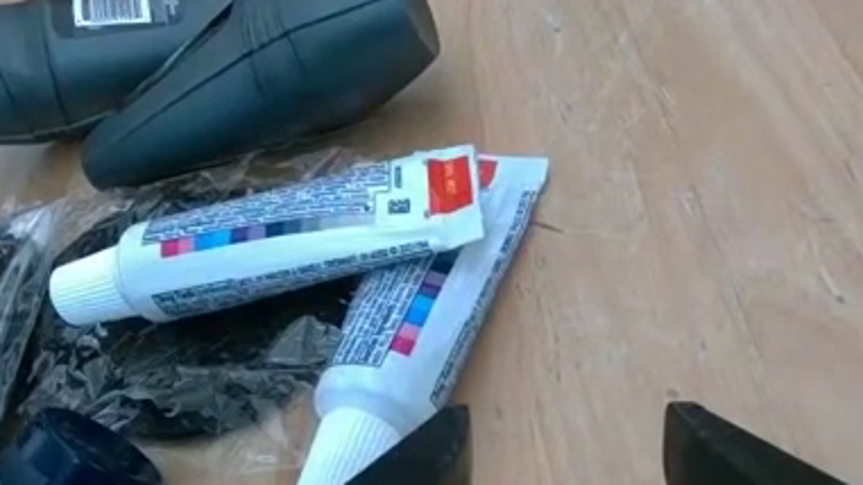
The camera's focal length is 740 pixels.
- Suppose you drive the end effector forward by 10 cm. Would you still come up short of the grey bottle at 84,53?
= yes
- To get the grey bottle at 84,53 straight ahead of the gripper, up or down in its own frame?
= up
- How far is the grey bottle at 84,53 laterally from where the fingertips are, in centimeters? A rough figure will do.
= left: 14
